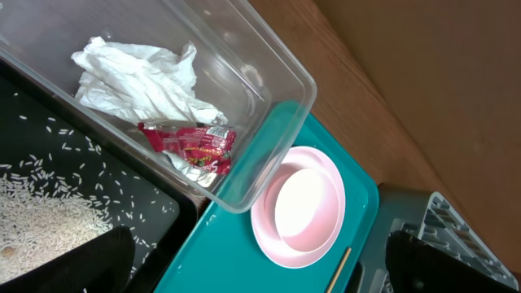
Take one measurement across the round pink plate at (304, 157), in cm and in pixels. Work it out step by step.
Actual size ≈ 18.5 cm
Opposite edges: (270, 259), (333, 163)
Size in pixels = √((333 - 270)² + (259 - 163)²) = 115 px
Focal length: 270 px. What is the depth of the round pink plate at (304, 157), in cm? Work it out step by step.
Distance from the camera = focal length · actual size / size in pixels = 270 · 18.5 / 115 = 43.4 cm
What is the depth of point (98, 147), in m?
0.287
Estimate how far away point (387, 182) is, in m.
0.565
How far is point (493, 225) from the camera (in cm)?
69.4
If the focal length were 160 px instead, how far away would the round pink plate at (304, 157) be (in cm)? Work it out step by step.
Distance from the camera = focal length · actual size / size in pixels = 160 · 18.5 / 115 = 25.7 cm
